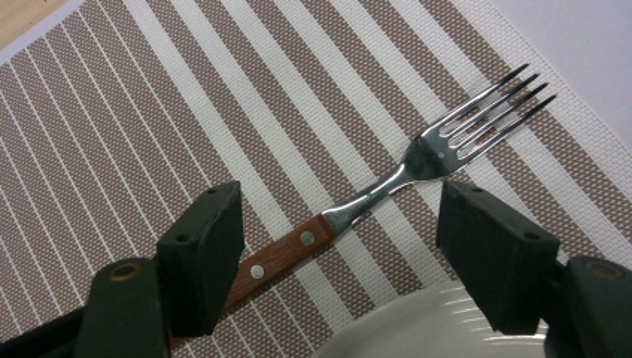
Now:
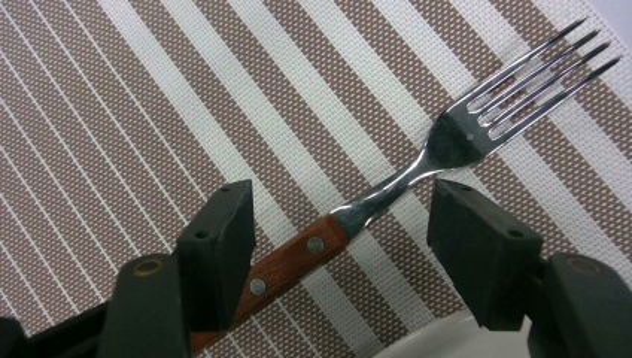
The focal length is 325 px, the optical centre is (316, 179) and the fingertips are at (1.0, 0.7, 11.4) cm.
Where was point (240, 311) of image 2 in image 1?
[240, 293]
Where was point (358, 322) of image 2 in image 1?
[341, 311]
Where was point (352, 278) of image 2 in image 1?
[338, 271]
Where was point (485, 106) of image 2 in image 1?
[454, 131]
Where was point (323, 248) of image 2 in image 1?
[313, 241]
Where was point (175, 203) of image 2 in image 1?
[167, 206]
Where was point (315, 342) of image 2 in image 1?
[303, 326]
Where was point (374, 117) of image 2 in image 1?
[362, 136]
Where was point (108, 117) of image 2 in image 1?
[121, 127]
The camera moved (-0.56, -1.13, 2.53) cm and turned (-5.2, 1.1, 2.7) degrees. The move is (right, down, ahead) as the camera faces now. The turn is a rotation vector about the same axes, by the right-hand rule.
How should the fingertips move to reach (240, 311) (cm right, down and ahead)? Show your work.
Same point in image 1: (240, 293)
Lens distortion: small
Corrected for the turn = (240, 293) rotated by (5.2, -1.1, -2.7) degrees = (240, 265)
Disparity in y = 265 - 311 = -46 px
Pixels from centre = 265 - 179 = 86 px
Depth = (focal length * move down - pixels from centre * move ahead) / disparity = (325 * (-1.13) - 86 * 2.53) / (-46) = (-367.25 - 217.58) / (-46) = -584.83 / (-46) = 12.7 cm
Right of the camera = (x - centre x) * depth / focal length = (240 - 316) * 12.7 / 325 = -3.0 cm
Down from the camera = (y - centre y) * depth / focal length = (311 - 179) * 12.7 / 325 = 5.2 cm
Offset = (right, down, depth) - fingertips = (-3.0, 5.2, 12.7) - (1.0, 0.7, 11.4) = (-4.0, 4.5, 1.3) cm
If I closed now, would that point be between the fingertips? no
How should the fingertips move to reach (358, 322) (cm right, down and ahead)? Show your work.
Same point in image 1: (341, 311)
Lens distortion: small
Corrected for the turn = (341, 311) rotated by (5.2, -1.1, -2.7) degrees = (339, 277)
Disparity in y = 277 - 322 = -45 px
Pixels from centre = 277 - 179 = 98 px
Depth = (focal length * move down - pixels from centre * move ahead) / disparity = (325 * (-1.13) - 98 * 2.53) / (-45) = (-367.25 - 247.94) / (-45) = -615.19 / (-45) = 13.7 cm
Right of the camera = (x - centre x) * depth / focal length = (358 - 316) * 13.7 / 325 = 1.8 cm
Down from the camera = (y - centre y) * depth / focal length = (322 - 179) * 13.7 / 325 = 6.0 cm
Offset = (right, down, depth) - fingertips = (1.8, 6.0, 13.7) - (1.0, 0.7, 11.4) = (0.8, 5.3, 2.3) cm
If I closed now, would that point be between the fingertips? no
